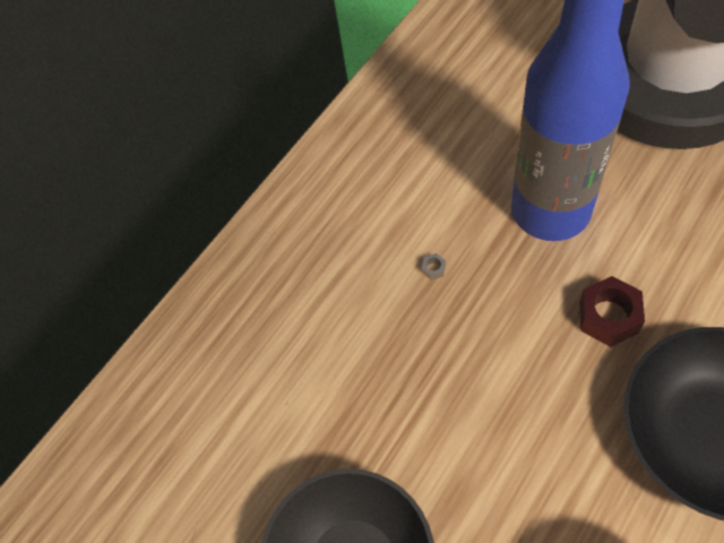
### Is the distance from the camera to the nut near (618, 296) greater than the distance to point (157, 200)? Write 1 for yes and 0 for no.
0

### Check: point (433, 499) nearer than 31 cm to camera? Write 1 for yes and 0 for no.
0

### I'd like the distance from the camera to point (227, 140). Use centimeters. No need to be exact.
107 cm

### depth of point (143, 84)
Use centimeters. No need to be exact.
88 cm

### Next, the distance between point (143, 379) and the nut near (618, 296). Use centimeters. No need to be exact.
34 cm

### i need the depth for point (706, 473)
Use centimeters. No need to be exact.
47 cm

